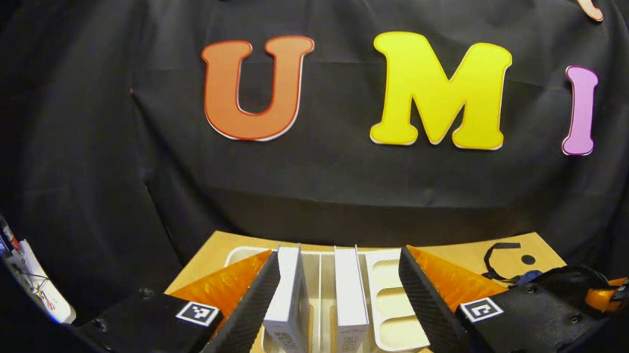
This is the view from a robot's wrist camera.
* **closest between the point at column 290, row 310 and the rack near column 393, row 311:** the point at column 290, row 310
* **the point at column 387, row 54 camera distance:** 419 mm
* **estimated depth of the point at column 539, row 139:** 405 mm
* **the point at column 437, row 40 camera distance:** 385 mm
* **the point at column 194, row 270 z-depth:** 491 mm
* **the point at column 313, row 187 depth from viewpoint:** 566 mm
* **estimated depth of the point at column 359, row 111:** 482 mm
